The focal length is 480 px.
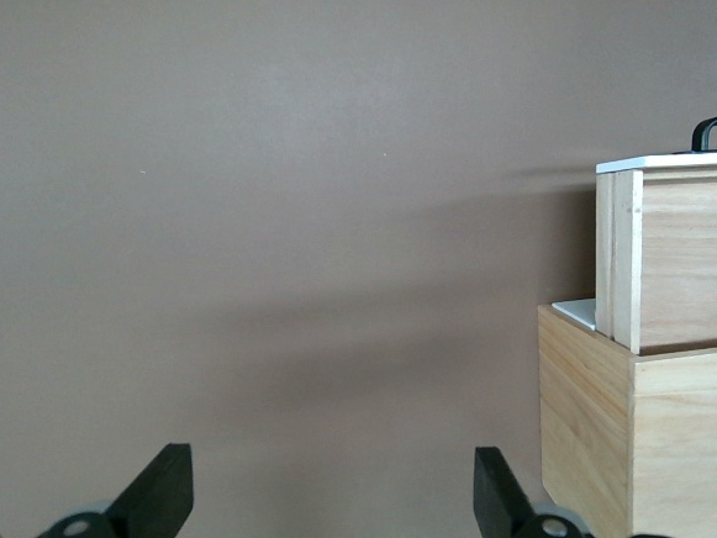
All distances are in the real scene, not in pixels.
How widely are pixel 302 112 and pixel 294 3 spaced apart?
0.404 feet

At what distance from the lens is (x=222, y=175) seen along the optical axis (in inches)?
22.66

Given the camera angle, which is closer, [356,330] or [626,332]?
[626,332]

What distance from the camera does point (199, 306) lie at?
1.963 feet

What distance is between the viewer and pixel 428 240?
23.62 inches

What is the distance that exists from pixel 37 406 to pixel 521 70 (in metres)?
0.73

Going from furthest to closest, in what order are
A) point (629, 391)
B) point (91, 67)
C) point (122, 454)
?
point (122, 454) > point (91, 67) > point (629, 391)

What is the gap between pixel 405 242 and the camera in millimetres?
599

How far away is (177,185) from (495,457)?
20.84 inches

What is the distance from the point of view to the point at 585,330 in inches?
19.53

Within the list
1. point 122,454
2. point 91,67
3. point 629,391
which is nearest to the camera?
point 629,391

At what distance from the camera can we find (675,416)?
0.42 metres

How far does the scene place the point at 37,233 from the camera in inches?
22.64

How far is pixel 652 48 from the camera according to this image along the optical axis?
22.69 inches

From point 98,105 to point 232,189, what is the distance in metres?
0.18

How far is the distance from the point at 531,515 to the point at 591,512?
1.663ft

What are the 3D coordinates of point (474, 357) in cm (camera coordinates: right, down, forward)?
(15.4, 11.7, 62.9)

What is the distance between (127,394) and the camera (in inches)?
23.99

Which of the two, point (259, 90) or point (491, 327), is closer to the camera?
point (259, 90)

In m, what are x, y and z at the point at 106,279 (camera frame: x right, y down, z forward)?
(-0.308, 0.013, 0.586)

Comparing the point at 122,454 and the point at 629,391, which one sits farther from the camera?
the point at 122,454

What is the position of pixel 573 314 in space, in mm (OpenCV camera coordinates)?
(256, 54, 564)

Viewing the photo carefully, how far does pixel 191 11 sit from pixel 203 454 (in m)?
0.55
